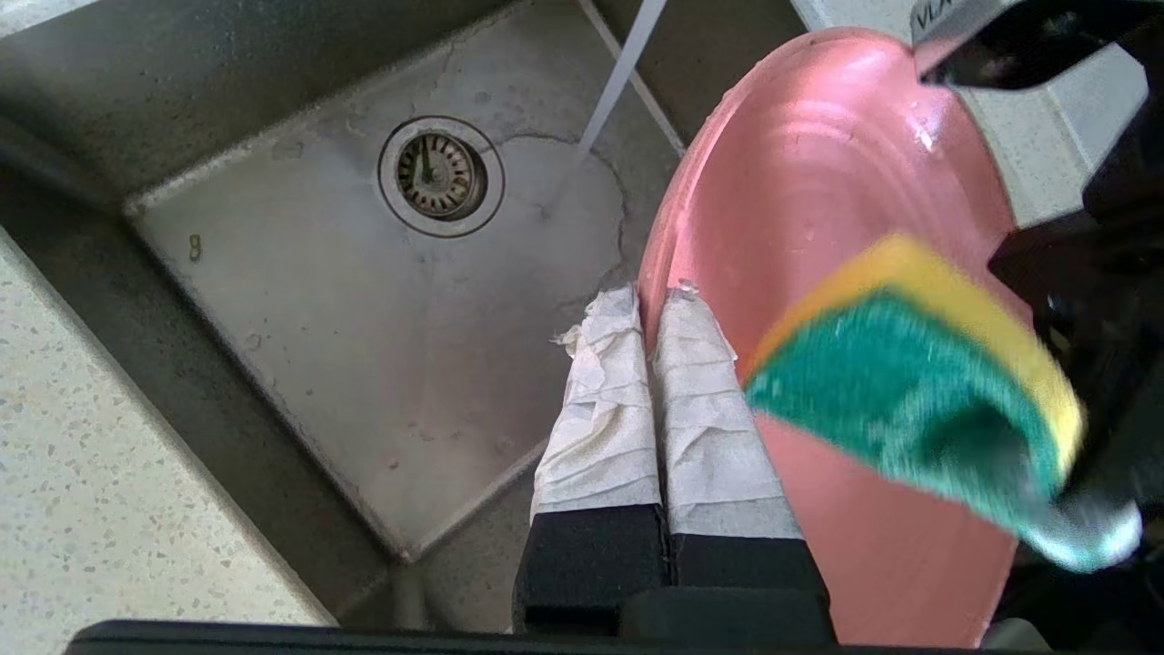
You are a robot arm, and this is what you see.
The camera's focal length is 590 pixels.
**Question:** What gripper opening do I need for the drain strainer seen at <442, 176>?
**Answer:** 117 millimetres

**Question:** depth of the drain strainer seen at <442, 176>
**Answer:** 571 millimetres

